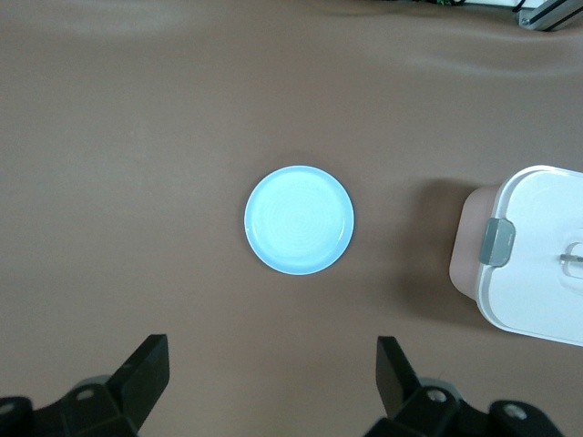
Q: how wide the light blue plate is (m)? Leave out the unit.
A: 0.188
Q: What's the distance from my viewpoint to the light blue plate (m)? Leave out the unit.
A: 0.613
